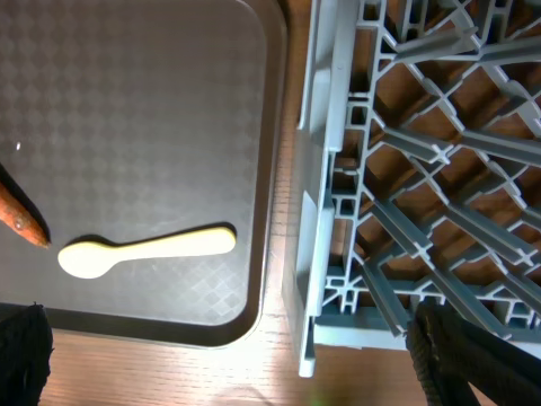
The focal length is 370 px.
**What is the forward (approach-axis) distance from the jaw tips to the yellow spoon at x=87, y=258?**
approx. 19.8 cm

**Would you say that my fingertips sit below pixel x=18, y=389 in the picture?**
no

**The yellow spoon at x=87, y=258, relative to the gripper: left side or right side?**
left

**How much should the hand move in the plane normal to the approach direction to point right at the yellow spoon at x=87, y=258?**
left 12.0 cm / down 10.8 cm

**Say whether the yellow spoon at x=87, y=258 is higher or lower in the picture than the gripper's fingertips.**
higher

